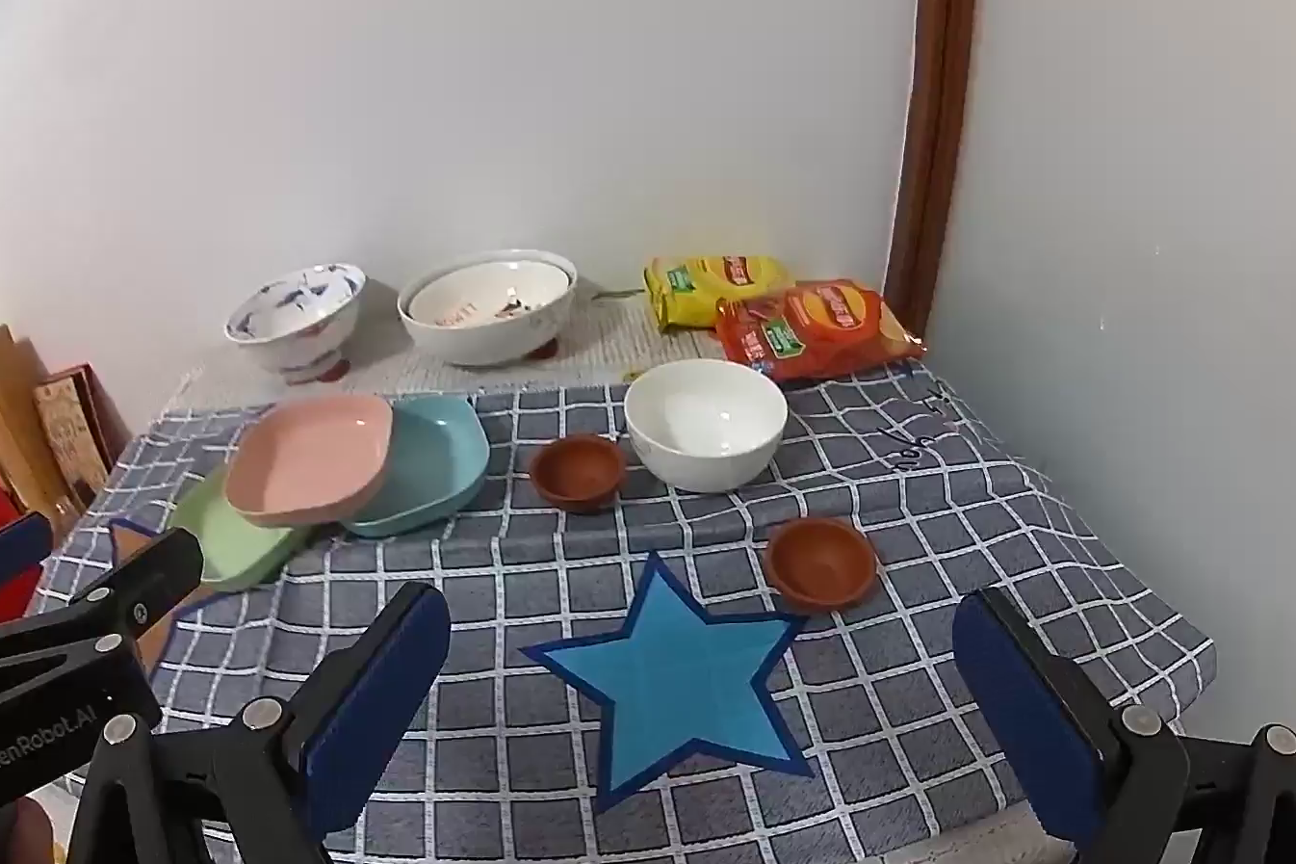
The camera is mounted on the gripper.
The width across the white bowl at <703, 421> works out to 0.119 m.
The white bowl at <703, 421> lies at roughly 0.488 m from the camera.
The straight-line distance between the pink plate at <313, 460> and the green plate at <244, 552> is 0.099 m.
